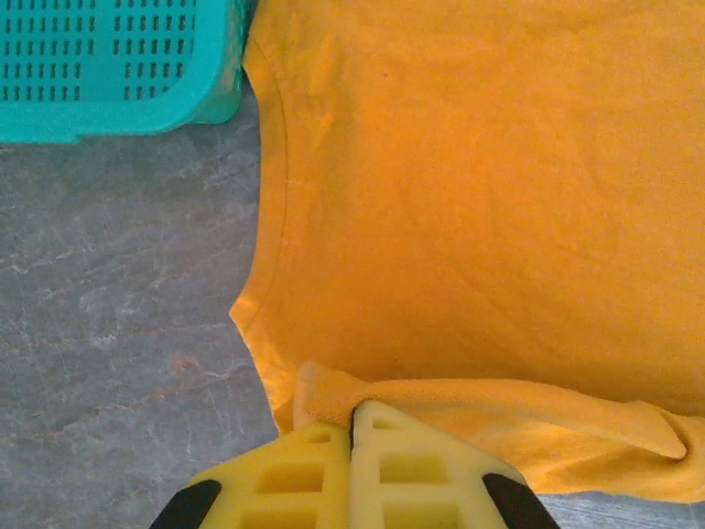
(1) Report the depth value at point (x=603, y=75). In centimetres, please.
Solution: 24.3 cm.
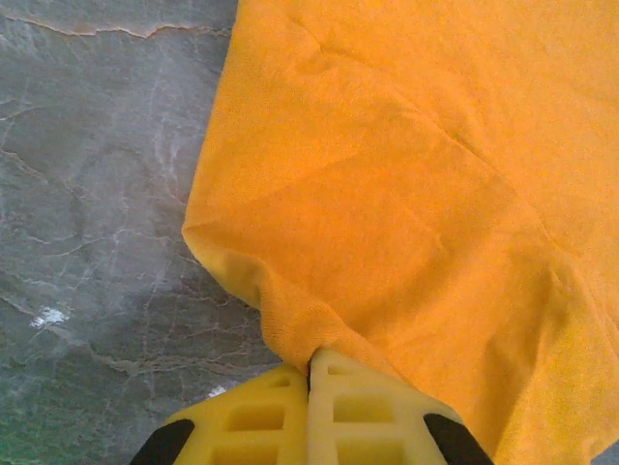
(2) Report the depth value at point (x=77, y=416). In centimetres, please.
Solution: 12.2 cm.
